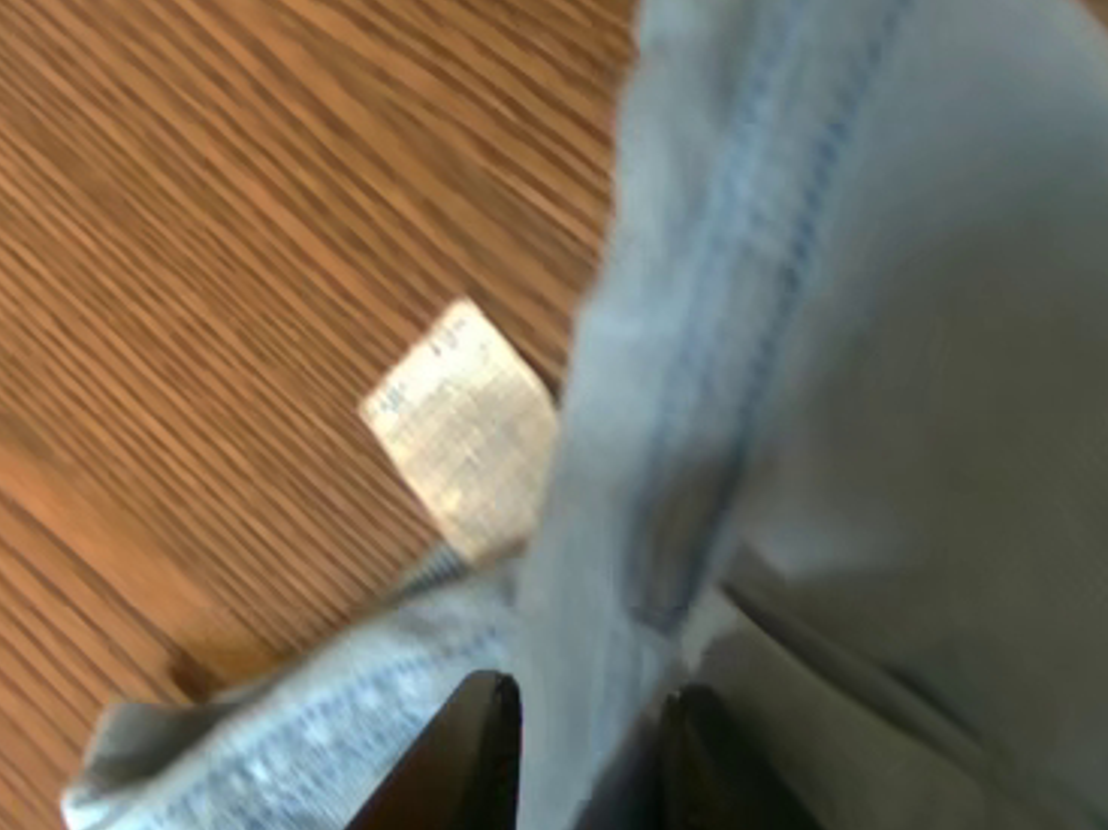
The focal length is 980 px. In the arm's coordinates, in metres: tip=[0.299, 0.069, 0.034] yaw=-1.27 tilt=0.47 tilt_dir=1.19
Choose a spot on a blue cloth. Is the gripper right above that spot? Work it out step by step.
Blue cloth: at (1058, 472)
Spot straight below the gripper: (684, 604)
Gap right in the image ≈ 0.042 m
Gap up in the image ≈ 0.021 m
Image right, in the arm's axes = (cos(yaw), sin(yaw)) = (cos(-1.27), sin(-1.27)) = (0.296, -0.955)
Image up, in the arm's axes = (-sin(yaw), cos(yaw)) = (0.955, 0.296)
Move = gap right × image right + gap up × image up = 0.042 × (0.296, -0.955) + 0.021 × (0.955, 0.296) = (0.032, -0.034) m
Target = tip + move = (0.299, 0.069) + (0.032, -0.034) = (0.331, 0.035) m
Length of the move = √(0.032² + (-0.034)²) = 0.047 m
Lined up (within 0.02 m)? 0.047 ≥ 0.02, so no
